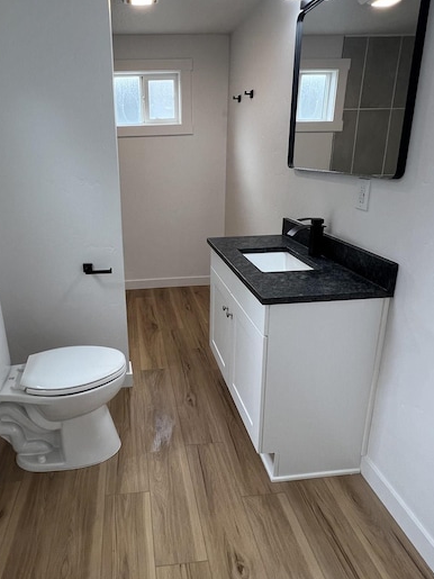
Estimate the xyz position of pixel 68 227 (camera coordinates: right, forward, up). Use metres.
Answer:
(-0.79, 1.86, 0.33)

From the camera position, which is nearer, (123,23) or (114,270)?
(114,270)

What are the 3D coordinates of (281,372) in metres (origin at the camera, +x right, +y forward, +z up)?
(0.24, 1.60, -0.32)

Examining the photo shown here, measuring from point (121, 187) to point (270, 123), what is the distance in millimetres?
1537

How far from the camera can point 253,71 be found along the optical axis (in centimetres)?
266

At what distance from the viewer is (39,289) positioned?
195cm

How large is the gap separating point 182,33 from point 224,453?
3.13 metres

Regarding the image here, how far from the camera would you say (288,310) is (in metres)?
1.51

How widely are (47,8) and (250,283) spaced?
1526 millimetres

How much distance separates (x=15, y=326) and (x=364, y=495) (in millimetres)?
1842

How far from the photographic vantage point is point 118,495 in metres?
1.62

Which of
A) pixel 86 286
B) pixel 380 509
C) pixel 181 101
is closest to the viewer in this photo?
pixel 380 509

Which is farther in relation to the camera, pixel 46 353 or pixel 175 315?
pixel 175 315

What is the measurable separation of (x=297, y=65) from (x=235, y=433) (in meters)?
1.94

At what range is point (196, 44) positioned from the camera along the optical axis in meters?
3.07

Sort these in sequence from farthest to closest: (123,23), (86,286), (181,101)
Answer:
(181,101), (123,23), (86,286)

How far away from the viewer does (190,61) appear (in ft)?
10.1

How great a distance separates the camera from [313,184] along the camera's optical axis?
6.72ft

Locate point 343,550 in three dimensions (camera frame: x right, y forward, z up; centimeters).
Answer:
(43, 152, -92)

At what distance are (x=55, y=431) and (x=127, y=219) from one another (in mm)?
2192

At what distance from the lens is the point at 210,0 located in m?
2.34

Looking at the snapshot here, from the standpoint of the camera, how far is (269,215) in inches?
104
